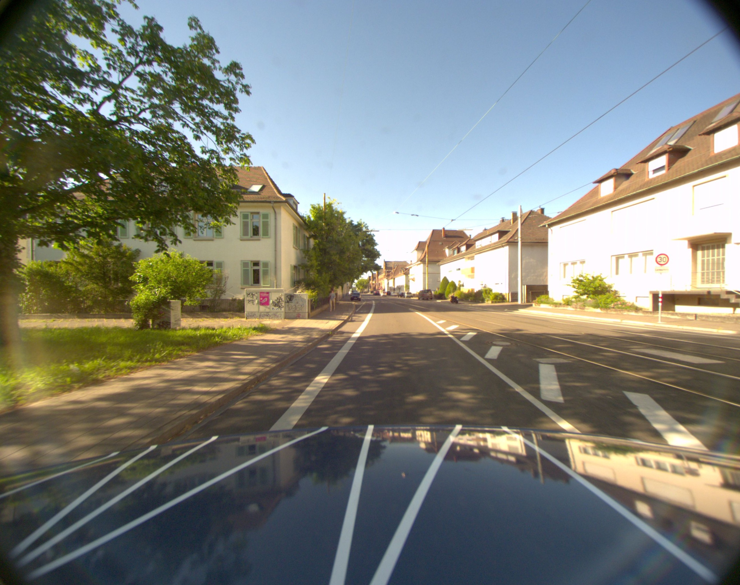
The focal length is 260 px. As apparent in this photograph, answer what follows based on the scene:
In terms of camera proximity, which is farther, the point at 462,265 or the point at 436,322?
the point at 462,265

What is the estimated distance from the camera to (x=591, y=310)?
17603mm

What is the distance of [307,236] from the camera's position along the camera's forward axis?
25.3 metres

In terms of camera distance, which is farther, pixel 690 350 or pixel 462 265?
pixel 462 265

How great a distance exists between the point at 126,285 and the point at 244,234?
311 inches

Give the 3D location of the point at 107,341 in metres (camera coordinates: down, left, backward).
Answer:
(1.34, 7.65, -7.52)

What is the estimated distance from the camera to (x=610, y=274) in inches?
720

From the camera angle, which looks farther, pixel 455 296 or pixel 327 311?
pixel 455 296

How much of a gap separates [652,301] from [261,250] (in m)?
23.8

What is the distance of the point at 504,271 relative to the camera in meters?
31.3

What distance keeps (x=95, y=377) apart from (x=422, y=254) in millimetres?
63813

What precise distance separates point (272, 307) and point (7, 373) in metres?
8.73

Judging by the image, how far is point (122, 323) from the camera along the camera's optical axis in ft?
42.6

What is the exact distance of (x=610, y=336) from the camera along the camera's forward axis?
322 inches

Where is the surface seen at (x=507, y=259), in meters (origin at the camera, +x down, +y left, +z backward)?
(-4.17, -15.95, -30.55)

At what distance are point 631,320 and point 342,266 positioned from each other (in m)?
19.4

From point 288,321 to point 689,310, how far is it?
2135 centimetres

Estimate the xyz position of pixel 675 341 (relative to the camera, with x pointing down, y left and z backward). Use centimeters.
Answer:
(136, -896, -765)

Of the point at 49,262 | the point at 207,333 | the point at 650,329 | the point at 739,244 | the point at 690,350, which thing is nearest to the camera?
the point at 690,350

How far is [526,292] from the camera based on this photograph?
2727 cm

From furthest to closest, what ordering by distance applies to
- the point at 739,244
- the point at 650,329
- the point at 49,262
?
the point at 49,262, the point at 739,244, the point at 650,329

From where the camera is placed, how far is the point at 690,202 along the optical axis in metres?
13.9

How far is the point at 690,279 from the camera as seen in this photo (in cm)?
1394
